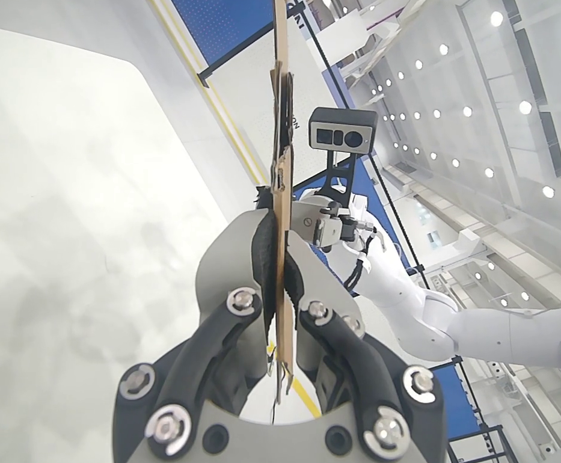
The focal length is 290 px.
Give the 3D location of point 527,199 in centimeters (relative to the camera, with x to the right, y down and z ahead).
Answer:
(447.4, -57.5, 502.1)

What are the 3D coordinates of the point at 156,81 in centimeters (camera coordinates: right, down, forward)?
(-86.9, -105.2, 199.2)

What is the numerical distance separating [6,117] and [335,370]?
38.8 centimetres

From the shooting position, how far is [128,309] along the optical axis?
32.7cm

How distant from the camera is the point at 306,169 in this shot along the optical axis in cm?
293.8

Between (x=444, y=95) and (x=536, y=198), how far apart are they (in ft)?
8.513

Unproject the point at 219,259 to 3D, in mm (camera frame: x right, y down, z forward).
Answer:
(-23, 10, 106)

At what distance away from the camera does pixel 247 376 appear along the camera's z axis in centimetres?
8.9

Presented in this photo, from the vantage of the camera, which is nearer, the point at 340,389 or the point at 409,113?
the point at 340,389

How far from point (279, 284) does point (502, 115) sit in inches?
241.25

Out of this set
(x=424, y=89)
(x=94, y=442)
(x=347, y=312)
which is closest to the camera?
(x=347, y=312)

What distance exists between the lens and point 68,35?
1.328 metres

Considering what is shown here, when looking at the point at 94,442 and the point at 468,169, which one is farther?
the point at 468,169

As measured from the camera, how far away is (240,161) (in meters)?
2.933

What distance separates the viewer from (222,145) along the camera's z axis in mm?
2636

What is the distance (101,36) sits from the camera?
1592 millimetres

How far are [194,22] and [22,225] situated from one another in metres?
3.112

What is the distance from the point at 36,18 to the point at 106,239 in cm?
153.7

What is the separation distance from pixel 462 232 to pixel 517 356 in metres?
6.692

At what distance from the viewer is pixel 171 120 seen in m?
1.948

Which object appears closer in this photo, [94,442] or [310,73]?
[94,442]

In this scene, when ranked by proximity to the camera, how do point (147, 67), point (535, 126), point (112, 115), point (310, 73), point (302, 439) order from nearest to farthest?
point (302, 439) < point (112, 115) < point (147, 67) < point (310, 73) < point (535, 126)

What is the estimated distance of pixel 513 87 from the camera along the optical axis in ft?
13.572
